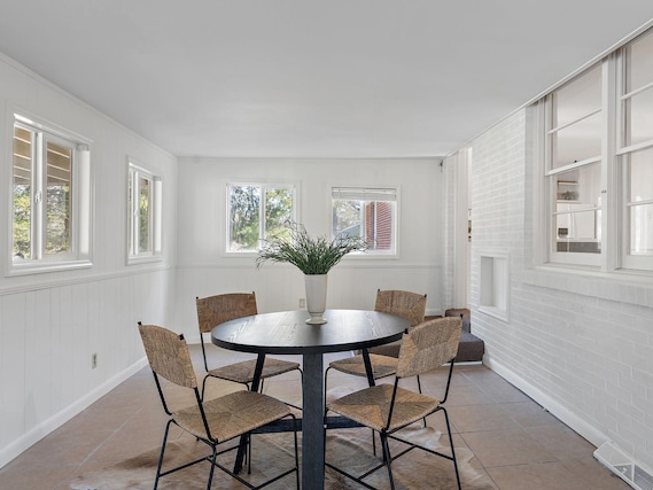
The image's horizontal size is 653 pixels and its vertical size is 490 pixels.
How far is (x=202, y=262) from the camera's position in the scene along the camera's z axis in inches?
215

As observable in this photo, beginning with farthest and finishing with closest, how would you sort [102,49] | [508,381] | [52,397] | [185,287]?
[185,287]
[508,381]
[52,397]
[102,49]

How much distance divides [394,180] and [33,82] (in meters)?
4.02

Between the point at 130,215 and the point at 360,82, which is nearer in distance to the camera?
the point at 360,82

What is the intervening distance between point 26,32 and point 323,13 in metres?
1.54

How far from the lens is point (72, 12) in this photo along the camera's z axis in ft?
6.50

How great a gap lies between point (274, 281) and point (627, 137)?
3.95m

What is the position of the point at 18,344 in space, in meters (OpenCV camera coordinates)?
(-1.85, 0.60, 2.52)

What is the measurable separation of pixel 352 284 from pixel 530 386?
2548 mm

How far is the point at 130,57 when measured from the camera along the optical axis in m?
2.48

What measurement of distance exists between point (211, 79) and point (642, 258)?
9.37ft

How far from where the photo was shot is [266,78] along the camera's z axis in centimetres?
281

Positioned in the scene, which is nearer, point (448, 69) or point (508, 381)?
point (448, 69)

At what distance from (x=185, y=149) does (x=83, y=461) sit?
3.49 metres

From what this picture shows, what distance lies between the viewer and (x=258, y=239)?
5551 mm

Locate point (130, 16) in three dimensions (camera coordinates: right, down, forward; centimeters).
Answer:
(-94, -109, 203)

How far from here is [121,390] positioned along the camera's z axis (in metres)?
3.64

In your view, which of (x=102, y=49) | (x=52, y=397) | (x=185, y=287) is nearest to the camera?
(x=102, y=49)

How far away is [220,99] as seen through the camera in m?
3.21

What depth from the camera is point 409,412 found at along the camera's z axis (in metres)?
2.01

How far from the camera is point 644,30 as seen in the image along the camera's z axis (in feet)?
7.36

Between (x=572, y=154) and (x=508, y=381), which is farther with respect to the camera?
(x=508, y=381)

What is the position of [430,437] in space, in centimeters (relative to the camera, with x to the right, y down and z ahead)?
(66, 123, 273)
